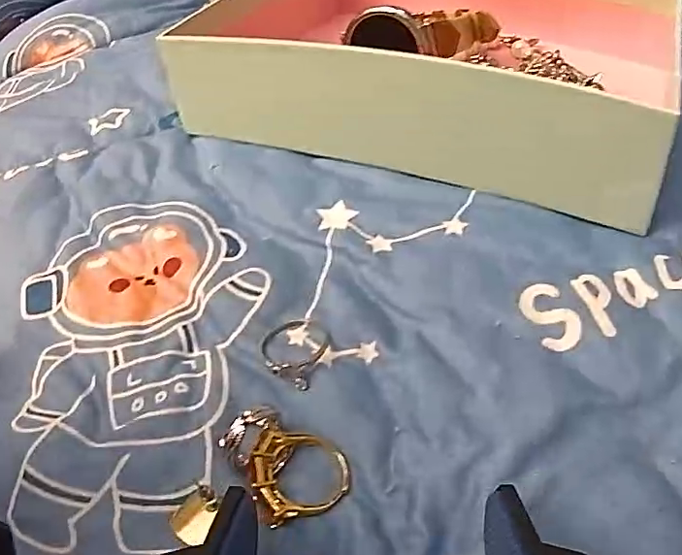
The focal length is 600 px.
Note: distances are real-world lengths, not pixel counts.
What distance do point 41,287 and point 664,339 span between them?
0.202 meters

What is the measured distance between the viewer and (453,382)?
0.152 metres

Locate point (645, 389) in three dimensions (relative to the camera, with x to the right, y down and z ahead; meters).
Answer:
(0.081, 0.028, 0.142)

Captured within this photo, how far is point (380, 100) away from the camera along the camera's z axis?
200mm

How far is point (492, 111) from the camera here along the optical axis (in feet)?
0.599

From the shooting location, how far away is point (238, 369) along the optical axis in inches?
6.38

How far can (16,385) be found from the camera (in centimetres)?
16.2

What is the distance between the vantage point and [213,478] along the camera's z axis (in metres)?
0.138

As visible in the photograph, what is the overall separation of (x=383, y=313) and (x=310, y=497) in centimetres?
5.9

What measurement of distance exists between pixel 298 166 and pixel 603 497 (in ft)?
0.525

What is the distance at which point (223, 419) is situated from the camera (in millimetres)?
151

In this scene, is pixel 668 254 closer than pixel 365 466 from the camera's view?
No

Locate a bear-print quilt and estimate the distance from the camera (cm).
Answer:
(661,398), 14.0 cm

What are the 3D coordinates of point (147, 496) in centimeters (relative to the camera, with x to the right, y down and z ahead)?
(-4.8, 5.3, 13.5)

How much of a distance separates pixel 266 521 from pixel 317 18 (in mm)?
289

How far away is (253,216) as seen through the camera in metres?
0.207

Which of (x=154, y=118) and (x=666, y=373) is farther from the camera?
(x=154, y=118)

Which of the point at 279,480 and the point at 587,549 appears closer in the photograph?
the point at 587,549
